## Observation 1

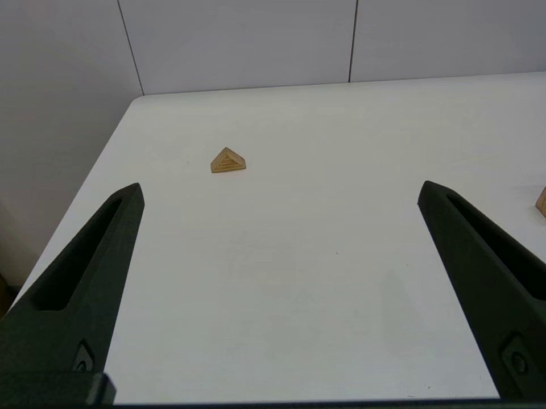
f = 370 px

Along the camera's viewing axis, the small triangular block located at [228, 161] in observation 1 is 49.9 centimeters out.
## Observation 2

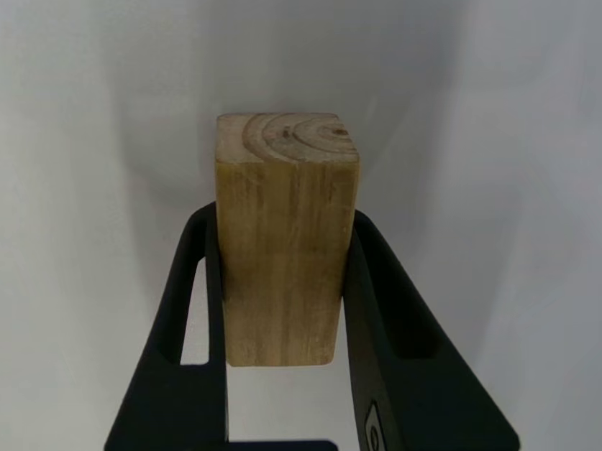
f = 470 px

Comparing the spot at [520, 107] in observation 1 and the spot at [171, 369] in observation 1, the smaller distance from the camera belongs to the spot at [171, 369] in observation 1.
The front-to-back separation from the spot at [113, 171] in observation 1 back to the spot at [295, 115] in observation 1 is 11.1 centimeters.
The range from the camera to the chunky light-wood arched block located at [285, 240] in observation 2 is 10.1 centimeters.
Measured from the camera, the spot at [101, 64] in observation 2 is 11.0 centimeters away.
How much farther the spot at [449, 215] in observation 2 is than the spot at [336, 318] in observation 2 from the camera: 2.7 centimeters.
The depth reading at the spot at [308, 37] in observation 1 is 65.5 centimeters.
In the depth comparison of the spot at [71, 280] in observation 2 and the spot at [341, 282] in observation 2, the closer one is the spot at [341, 282] in observation 2.
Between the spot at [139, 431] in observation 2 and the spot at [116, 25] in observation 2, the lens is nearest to the spot at [139, 431] in observation 2.
